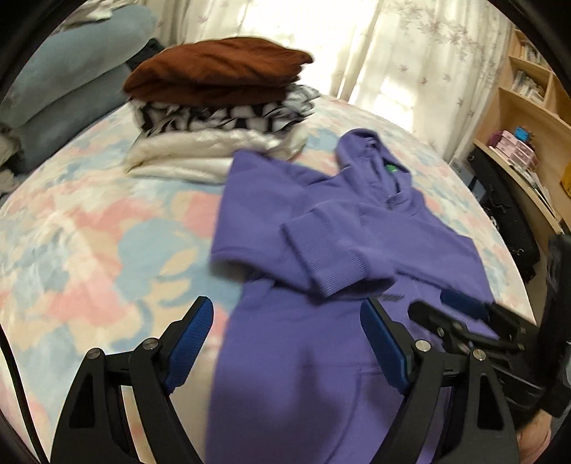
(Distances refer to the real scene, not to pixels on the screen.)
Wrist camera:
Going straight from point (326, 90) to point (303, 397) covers 140.8cm.
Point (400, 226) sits 35.4cm from the camera.
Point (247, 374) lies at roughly 15.4cm from the camera.
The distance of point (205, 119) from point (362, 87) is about 120.5cm.
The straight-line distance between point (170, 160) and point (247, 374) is 32.1cm.
